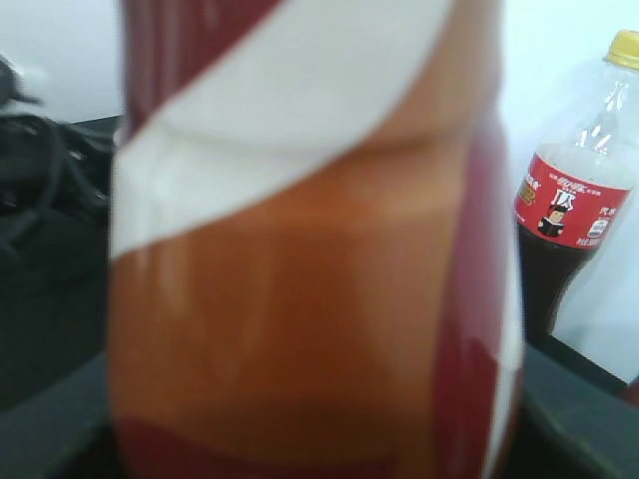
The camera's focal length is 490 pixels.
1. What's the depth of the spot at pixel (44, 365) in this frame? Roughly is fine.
About 286 mm.
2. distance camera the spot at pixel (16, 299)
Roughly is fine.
About 325 mm.
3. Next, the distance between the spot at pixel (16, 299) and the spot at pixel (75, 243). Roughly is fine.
About 62 mm.
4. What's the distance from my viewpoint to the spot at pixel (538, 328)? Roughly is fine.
About 347 mm.
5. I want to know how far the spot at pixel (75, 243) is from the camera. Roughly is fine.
About 375 mm.
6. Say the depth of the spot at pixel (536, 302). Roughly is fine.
About 335 mm.
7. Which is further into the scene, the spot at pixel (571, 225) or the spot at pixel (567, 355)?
The spot at pixel (567, 355).
